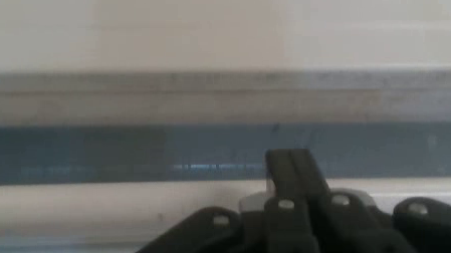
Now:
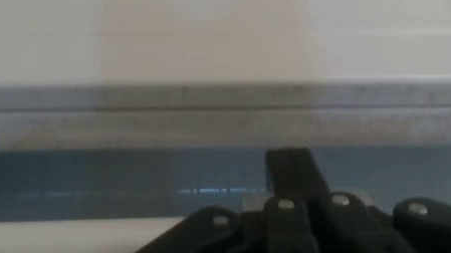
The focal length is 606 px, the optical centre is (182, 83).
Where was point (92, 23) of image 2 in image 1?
[93, 20]
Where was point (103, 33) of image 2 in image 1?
[103, 29]
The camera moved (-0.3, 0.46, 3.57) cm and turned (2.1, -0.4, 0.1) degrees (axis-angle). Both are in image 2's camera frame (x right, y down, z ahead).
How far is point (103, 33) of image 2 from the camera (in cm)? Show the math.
Match in image 1: (103, 29)
Lens distortion: small
With the camera's turn undone = (103, 29) rotated by (-2.1, 0.4, -0.1) degrees = (107, 51)
Parallax in y = 51 − 33 = 18 px
Pixels from centre = 51 − 83 = -32 px
Depth = (focal length × move down − pixels from centre × move ahead) ÷ parallax = (606 × 0.46 − (-32) × 3.57) ÷ 18 = (278.76 − (-114.24)) ÷ 18 = 393 ÷ 18 = 21.8 cm
